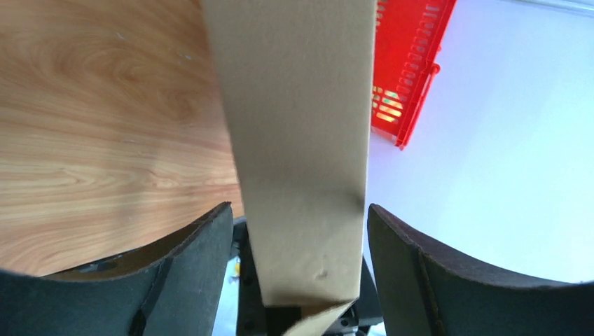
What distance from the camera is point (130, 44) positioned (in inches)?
9.34

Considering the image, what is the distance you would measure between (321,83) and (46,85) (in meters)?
0.189

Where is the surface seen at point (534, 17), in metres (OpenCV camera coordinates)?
(0.601, -0.397, 0.776)

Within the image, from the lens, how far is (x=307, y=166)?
0.136 m

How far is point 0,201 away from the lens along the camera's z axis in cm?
19.1

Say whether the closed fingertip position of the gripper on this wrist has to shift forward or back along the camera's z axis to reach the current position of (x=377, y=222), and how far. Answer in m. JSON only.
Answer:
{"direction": "back", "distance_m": 0.020}

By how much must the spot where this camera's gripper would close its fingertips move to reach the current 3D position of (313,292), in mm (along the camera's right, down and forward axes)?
(8, 56, 33)

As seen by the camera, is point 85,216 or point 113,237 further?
point 113,237

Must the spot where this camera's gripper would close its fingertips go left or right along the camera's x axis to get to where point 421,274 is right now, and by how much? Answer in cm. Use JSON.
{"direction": "right", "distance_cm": 3.4}

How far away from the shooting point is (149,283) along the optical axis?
66 mm

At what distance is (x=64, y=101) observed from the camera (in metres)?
0.206

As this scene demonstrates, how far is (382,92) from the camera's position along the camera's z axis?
0.596 m

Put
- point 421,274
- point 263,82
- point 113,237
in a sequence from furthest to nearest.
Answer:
1. point 113,237
2. point 263,82
3. point 421,274

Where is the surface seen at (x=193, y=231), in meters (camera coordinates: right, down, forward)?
(-0.036, 0.020, 0.101)

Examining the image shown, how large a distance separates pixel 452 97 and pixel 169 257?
90.1cm

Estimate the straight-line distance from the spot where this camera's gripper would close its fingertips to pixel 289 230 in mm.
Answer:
15

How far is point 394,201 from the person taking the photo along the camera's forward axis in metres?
0.871

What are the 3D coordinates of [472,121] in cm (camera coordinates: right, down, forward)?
(46.2, -13.5, 81.7)

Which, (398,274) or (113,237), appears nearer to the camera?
(398,274)

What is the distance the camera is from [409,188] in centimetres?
86.0

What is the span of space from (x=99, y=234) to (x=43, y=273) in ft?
0.158

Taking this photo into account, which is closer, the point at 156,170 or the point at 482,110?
the point at 156,170

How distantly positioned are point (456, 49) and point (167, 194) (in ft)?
2.725

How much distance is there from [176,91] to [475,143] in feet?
2.577

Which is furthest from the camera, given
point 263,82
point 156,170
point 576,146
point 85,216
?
point 576,146

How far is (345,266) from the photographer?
0.169 m

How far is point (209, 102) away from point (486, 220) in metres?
0.786
